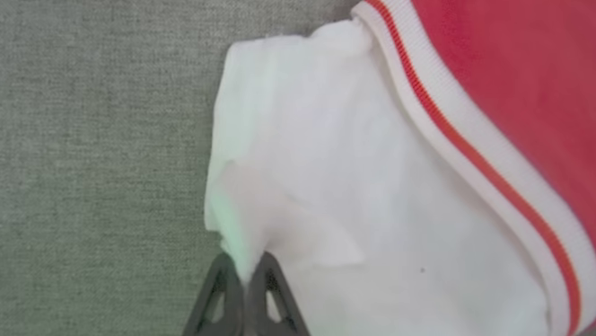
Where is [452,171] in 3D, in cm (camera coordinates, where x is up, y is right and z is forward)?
(-0.1, 4.4, 13.2)

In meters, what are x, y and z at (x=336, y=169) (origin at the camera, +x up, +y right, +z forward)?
(-0.001, 0.011, 0.134)

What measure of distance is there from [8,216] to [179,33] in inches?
3.03

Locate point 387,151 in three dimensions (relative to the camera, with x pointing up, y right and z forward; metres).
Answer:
(0.005, 0.026, 0.137)

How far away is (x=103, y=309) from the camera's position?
131 mm

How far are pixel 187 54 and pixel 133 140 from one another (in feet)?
0.104

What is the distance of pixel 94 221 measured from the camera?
0.427 feet

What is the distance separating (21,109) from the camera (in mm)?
127

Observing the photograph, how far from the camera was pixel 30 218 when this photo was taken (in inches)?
4.99

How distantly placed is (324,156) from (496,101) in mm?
53

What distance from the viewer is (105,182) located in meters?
0.131

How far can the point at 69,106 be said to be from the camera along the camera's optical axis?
12.9cm

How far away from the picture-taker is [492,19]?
142 millimetres

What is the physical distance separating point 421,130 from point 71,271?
0.374 ft

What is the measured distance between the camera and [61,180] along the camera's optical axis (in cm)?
12.8

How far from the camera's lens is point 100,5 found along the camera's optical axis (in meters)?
0.132

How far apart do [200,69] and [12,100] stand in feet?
0.190

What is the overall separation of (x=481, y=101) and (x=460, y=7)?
3.0 cm
